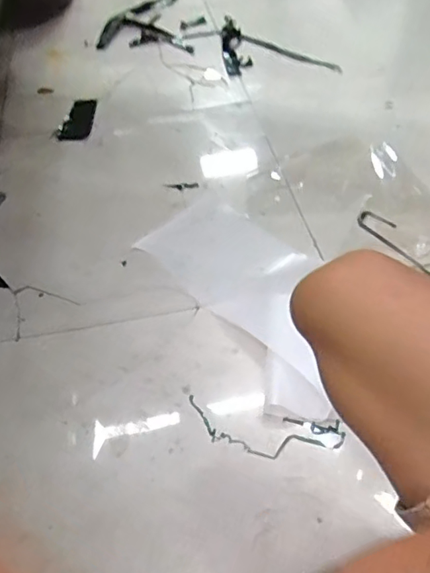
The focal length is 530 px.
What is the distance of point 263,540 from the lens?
624mm

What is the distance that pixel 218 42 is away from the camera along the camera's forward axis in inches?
58.51

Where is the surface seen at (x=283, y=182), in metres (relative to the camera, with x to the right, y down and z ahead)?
(0.141, -0.213, 1.091)

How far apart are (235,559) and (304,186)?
71.1 cm

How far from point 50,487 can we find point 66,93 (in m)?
1.03

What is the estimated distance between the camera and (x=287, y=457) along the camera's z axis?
2.280 ft

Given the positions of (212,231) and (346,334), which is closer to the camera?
(346,334)

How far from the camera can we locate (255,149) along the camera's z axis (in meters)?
1.15

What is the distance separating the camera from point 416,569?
0.25 meters

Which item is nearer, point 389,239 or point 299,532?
point 299,532

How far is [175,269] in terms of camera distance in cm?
94.5

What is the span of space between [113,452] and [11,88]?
101.4 centimetres

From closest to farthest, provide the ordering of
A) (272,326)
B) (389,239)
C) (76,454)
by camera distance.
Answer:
1. (76,454)
2. (272,326)
3. (389,239)

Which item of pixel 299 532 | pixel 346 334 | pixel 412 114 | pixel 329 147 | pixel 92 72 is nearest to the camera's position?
pixel 346 334

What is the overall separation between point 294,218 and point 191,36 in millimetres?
809

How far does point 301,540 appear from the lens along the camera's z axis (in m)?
0.62

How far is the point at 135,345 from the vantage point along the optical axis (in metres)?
0.83

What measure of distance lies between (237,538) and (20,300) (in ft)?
1.75

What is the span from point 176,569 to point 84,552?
112 millimetres

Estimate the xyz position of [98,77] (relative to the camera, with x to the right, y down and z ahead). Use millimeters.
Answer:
(-310, -555, 1408)

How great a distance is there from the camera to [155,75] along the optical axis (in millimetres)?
1422

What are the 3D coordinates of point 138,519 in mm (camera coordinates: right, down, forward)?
(-93, 283, 639)

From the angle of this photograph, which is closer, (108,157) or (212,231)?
(212,231)
